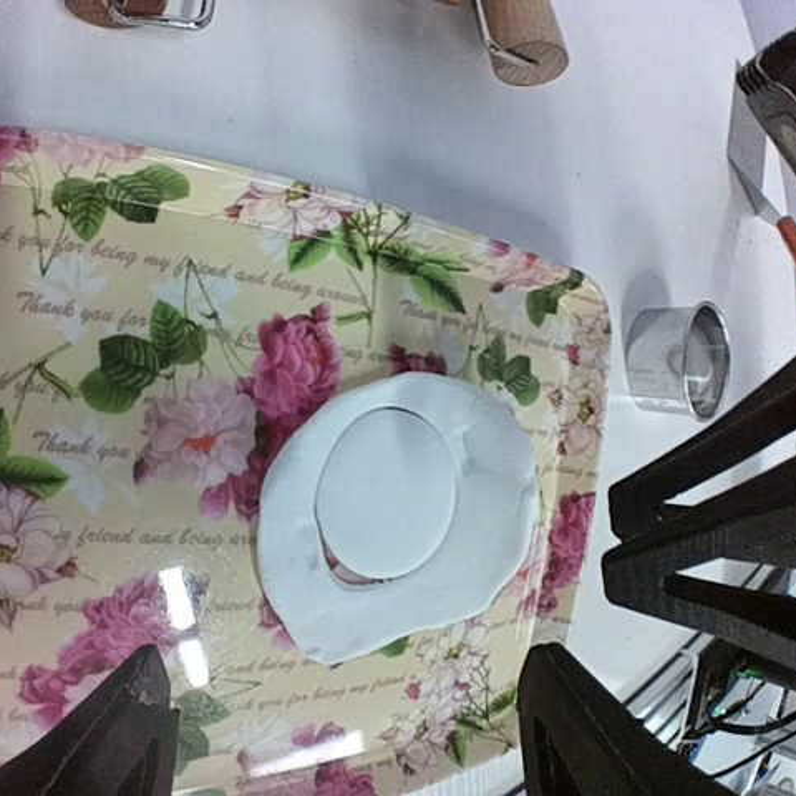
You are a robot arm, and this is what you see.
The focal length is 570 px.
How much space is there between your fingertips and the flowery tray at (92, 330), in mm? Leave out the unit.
104
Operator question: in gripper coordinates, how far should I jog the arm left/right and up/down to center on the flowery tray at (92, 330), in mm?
69 to the left, then 42 up
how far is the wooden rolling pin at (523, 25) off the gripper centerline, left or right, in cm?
6.0 to the right
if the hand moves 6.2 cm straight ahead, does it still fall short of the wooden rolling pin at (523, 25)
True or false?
True
